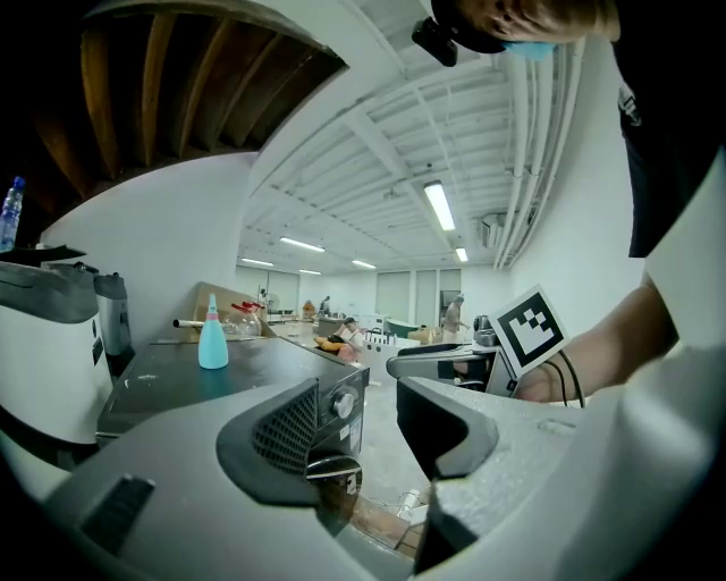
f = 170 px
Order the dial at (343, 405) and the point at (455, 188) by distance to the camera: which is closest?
The dial at (343, 405).
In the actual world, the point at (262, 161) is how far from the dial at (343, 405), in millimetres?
2185 millimetres.
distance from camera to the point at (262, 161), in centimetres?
139.8 centimetres.
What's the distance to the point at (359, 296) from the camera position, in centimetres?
568.5 centimetres.
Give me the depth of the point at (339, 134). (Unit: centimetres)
135.5 centimetres.
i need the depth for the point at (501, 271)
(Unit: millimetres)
4343 millimetres.
